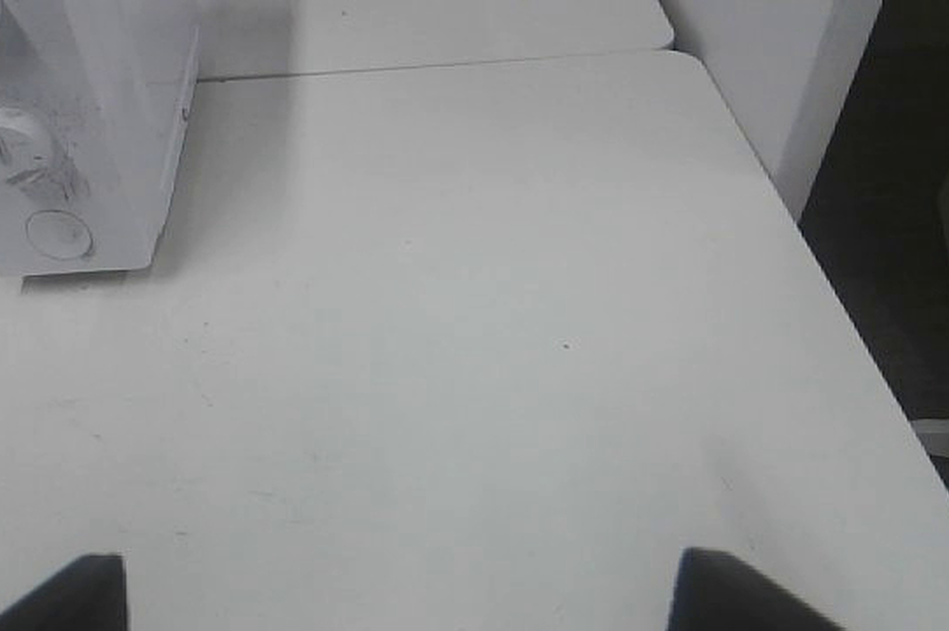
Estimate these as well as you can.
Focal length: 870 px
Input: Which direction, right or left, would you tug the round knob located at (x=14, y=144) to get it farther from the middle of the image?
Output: Left
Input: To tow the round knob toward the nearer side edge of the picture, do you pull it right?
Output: No
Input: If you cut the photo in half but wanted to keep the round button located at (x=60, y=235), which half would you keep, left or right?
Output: Left
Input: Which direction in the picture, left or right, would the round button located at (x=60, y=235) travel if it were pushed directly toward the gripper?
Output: Right
